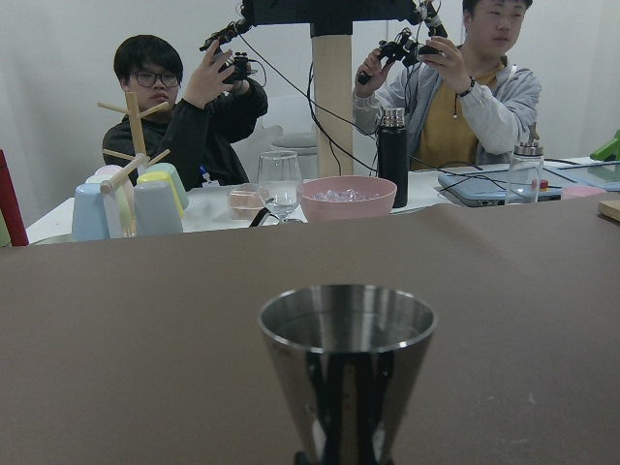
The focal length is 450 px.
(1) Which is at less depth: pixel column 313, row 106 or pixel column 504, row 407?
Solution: pixel column 504, row 407
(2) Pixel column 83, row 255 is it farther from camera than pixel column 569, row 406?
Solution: Yep
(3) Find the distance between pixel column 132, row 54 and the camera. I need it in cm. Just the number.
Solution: 128.9
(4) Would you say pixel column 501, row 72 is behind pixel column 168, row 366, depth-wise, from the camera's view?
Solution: Yep
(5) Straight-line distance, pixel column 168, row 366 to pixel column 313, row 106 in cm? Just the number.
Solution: 98.5
